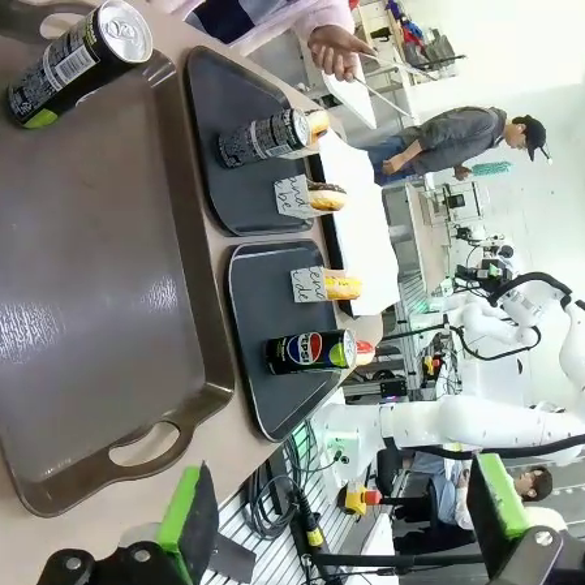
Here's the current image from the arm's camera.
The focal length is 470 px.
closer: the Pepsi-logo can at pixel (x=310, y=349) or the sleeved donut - The Pepsi-logo can
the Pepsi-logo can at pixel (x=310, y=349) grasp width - 0.046 metres
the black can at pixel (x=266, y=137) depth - 0.542 metres
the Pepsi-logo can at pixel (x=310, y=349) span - 0.120 metres
